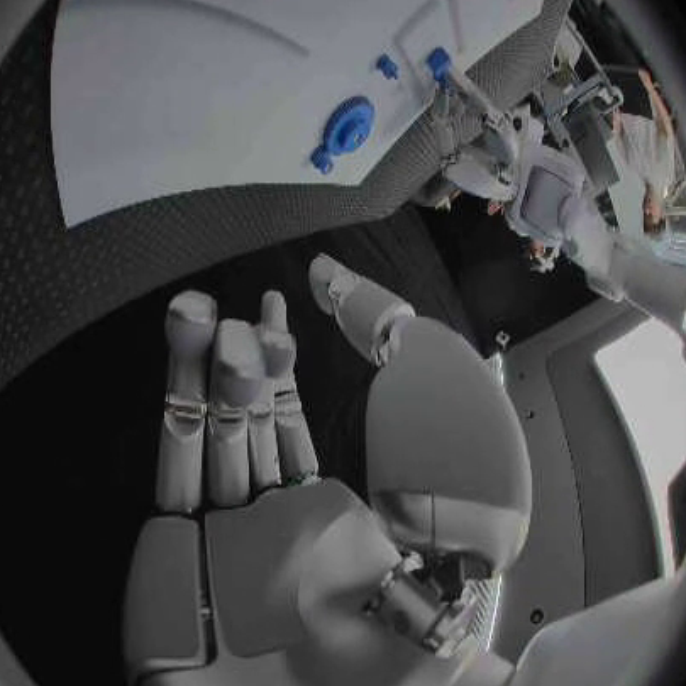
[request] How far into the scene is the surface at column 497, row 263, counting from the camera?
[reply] About 3796 mm.
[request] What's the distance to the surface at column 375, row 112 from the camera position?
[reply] About 210 mm.
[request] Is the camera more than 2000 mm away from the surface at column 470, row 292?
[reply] Yes.
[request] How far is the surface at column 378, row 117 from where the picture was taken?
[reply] About 224 mm.
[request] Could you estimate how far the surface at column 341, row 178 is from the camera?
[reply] About 311 mm.
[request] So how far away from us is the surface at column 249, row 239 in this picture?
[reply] About 278 mm.
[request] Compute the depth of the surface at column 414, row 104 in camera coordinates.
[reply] About 236 mm.
